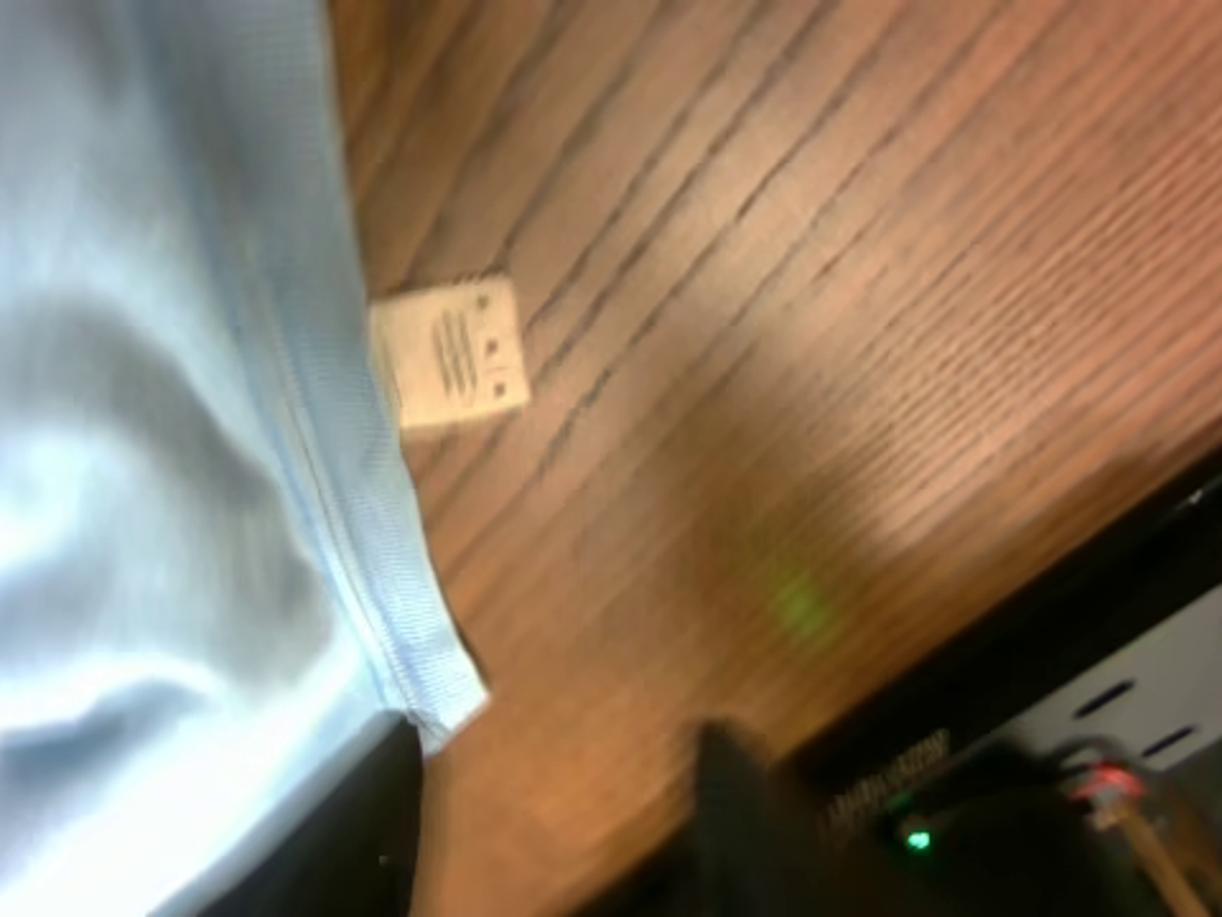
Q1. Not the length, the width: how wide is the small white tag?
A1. I'd put it at 0.024 meters.

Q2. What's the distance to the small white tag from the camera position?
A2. Close to 0.143 meters.

